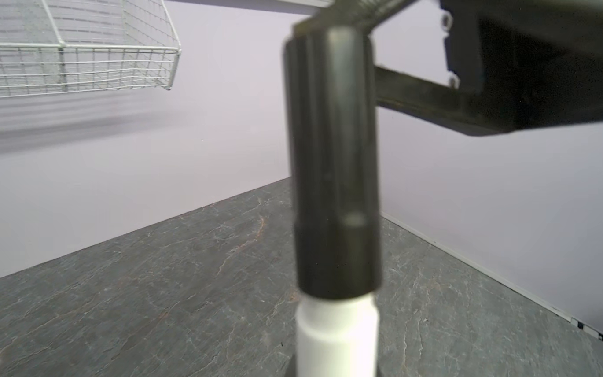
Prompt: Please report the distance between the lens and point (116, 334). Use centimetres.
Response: It's roughly 38.9 centimetres from the lens.

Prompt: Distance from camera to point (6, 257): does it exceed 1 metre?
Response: no

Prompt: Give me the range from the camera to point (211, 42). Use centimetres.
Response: Roughly 55.2 centimetres.

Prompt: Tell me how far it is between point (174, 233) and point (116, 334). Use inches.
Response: That's roughly 7.9 inches.

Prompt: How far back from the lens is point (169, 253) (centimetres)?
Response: I'd say 52.0 centimetres.

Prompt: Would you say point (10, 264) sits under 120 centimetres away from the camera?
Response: yes

